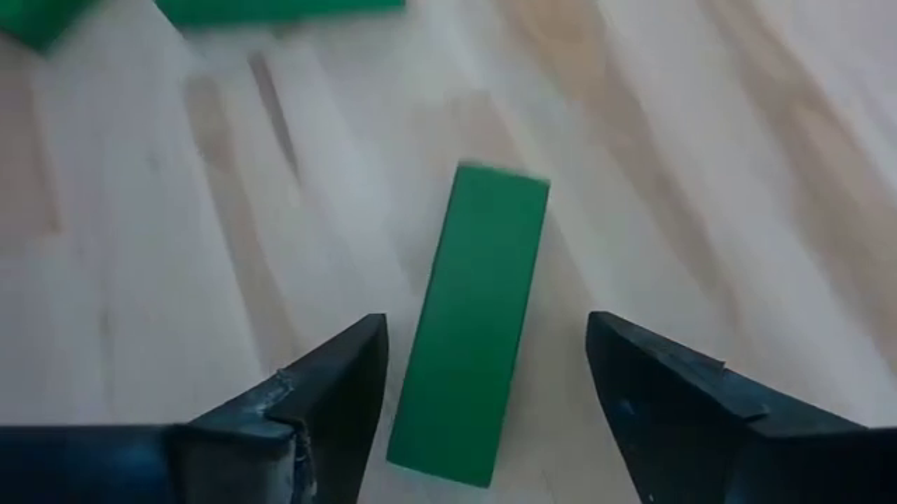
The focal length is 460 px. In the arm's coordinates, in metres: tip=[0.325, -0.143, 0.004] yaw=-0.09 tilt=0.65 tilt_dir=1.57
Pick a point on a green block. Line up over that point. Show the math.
Green block: pixel (474, 321)
Where the gripper would land: (493, 335)
Gap right in the image ≈ -0.004 m
Gap up in the image ≈ 0.003 m
Image right, in the arm's axes = (cos(yaw), sin(yaw)) = (cos(-0.09), sin(-0.09)) = (0.996, -0.090)
Image up, in the arm's axes = (-sin(yaw), cos(yaw)) = (0.090, 0.996)
Move = gap right × image right + gap up × image up = -0.004 × (0.996, -0.090) + 0.003 × (0.090, 0.996) = (-0.004, 0.003) m
Target = tip + move = (0.325, -0.143) + (-0.004, 0.003) = (0.321, -0.140) m
Distance to move = √((-0.004)² + 0.003²) = 0.005 m
Lined up to begin with (within 0.02 m)? 0.005 < 0.02, so yes
